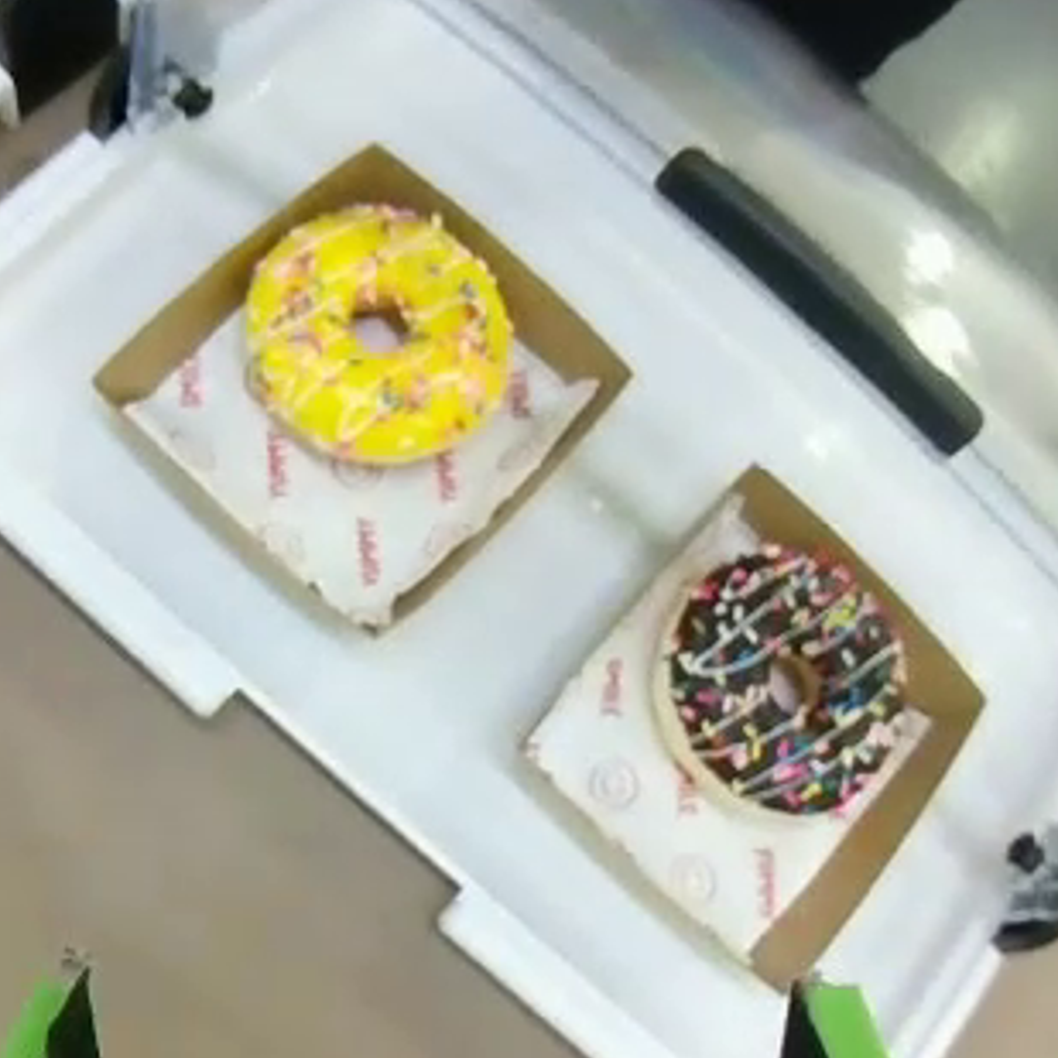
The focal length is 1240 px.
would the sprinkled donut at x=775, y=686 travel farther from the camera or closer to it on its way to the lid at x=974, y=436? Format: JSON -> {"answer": "closer"}
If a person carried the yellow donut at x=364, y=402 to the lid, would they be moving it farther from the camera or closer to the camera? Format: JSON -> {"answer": "closer"}
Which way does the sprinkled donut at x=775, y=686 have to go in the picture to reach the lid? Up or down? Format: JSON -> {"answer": "up"}
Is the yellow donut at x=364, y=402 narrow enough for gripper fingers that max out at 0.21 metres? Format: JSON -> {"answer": true}
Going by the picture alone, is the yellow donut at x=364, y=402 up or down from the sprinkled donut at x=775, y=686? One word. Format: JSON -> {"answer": "up"}
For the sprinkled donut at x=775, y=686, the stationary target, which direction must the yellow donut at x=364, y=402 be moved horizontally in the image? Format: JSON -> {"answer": "right"}
